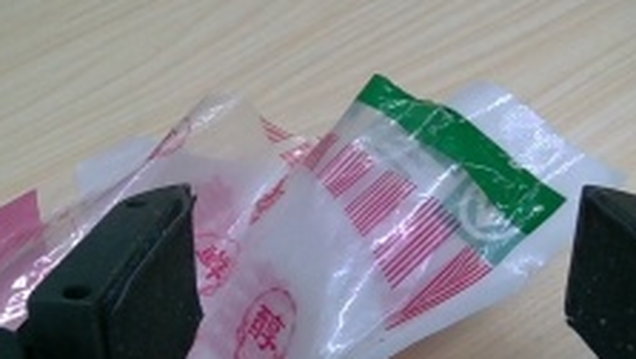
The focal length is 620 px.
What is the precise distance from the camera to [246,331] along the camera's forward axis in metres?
0.132

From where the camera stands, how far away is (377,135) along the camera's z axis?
14.6 cm

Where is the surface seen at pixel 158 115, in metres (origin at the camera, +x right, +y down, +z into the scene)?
(-0.066, -0.026, 0.262)

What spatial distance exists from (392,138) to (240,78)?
5.33 inches

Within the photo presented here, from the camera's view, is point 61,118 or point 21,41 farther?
point 21,41

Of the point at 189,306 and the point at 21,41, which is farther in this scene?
the point at 21,41

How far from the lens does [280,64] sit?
266mm

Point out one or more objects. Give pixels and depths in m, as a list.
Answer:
- packet (337, 257): 0.129 m

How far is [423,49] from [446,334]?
12.6cm

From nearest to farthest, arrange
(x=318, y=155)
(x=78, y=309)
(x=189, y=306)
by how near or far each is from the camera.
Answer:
(x=78, y=309) < (x=189, y=306) < (x=318, y=155)

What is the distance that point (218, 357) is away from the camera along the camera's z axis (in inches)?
5.24

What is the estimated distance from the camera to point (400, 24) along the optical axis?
266mm

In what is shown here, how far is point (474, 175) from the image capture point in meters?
0.138

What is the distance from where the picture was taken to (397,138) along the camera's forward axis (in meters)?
0.144

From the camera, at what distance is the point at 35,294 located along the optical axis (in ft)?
0.237

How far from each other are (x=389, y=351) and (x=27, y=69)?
0.853ft

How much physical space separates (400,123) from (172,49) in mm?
174

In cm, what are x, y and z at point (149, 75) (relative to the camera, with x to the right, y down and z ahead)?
(-7.4, -4.6, 28.2)
